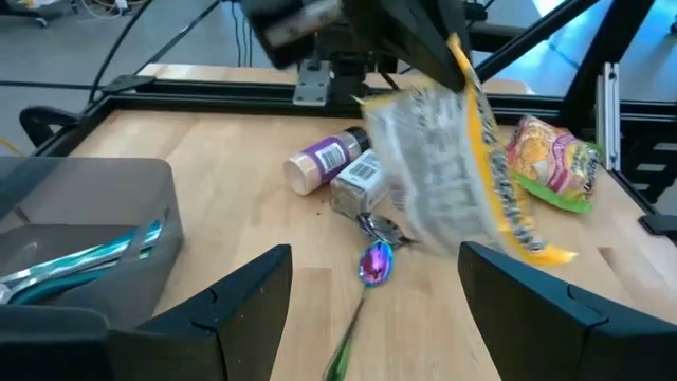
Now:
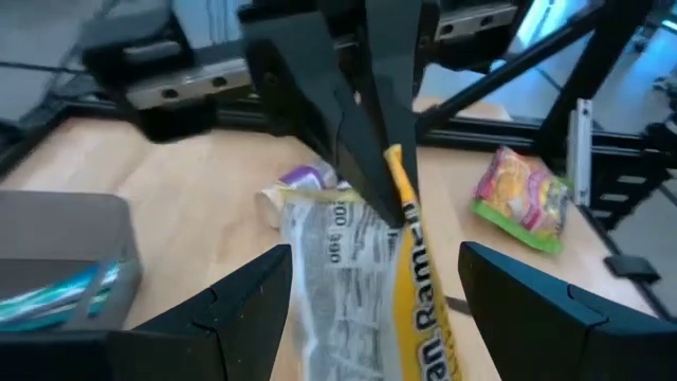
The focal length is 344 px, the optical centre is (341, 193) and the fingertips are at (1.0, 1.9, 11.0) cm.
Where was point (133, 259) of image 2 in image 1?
[175, 221]
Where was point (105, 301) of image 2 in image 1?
[147, 257]
